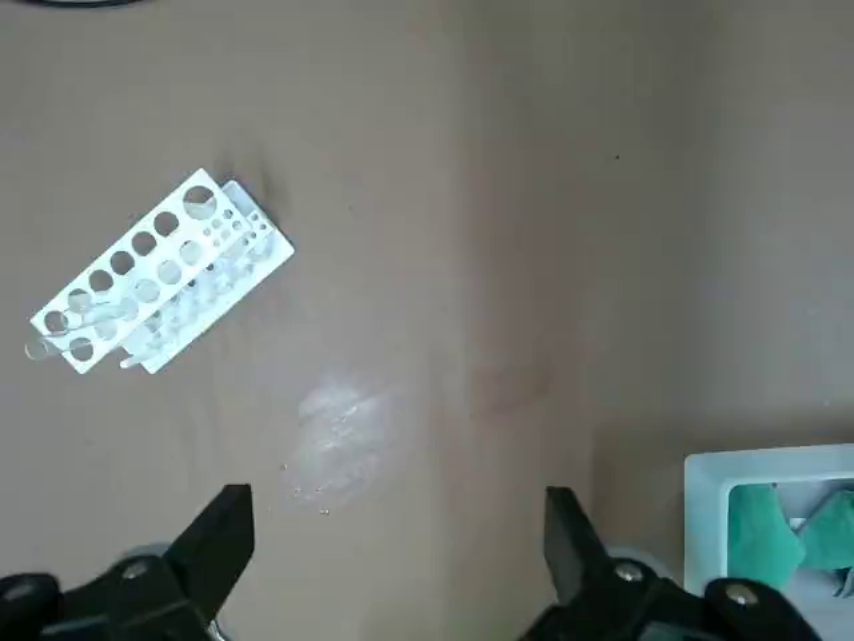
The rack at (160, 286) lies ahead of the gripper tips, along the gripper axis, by 13.0 in.
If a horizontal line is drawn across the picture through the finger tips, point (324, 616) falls below it.
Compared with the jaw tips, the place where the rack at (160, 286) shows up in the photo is higher.
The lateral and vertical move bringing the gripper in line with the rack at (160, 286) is 9.8 in left and 1.9 in up.
